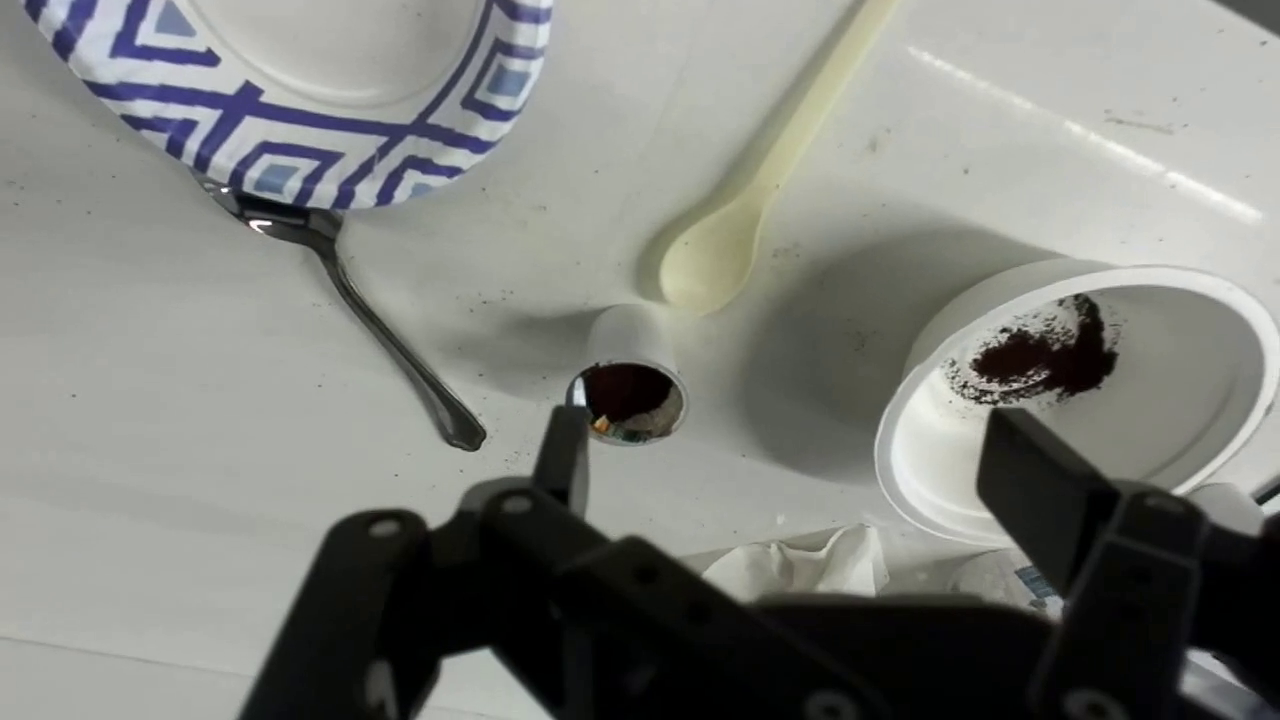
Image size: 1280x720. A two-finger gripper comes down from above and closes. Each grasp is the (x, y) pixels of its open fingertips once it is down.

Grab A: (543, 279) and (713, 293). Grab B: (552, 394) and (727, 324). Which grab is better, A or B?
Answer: B

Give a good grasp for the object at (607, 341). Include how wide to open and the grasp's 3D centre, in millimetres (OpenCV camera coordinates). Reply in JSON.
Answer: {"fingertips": [[550, 361], [709, 360]], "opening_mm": 69, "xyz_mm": [-6, -1, 318]}

